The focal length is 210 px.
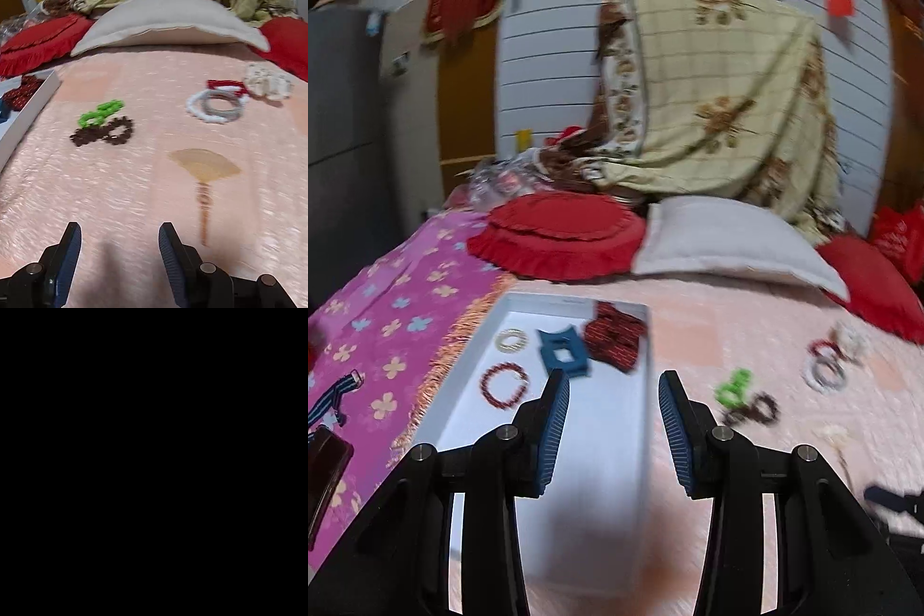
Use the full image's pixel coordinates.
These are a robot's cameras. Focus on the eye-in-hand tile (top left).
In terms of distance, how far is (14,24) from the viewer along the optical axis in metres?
0.692

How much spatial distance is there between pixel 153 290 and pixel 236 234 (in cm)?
8.3

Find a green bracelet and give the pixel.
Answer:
(101, 112)

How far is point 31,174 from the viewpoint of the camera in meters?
0.214

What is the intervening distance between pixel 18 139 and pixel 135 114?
16.6 cm

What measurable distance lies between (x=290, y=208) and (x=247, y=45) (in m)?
0.425

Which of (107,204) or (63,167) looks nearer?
(107,204)

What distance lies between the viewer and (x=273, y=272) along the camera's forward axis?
0.135 metres

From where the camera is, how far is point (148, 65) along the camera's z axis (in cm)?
37.5

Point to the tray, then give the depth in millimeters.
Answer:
(33,110), 276 millimeters

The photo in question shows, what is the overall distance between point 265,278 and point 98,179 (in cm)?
17.5

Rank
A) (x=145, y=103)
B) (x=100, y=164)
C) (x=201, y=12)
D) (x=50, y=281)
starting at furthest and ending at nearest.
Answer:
1. (x=201, y=12)
2. (x=145, y=103)
3. (x=100, y=164)
4. (x=50, y=281)

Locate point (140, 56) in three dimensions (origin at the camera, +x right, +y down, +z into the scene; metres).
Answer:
(-0.021, -0.207, 0.411)

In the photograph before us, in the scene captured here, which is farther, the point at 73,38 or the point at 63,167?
the point at 73,38

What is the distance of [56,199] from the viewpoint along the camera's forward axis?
7.51 inches

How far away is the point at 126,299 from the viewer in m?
0.129

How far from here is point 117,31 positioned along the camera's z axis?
403 mm

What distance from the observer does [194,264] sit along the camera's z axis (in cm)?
8.1

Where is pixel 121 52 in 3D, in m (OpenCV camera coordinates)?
(-0.065, -0.234, 0.437)
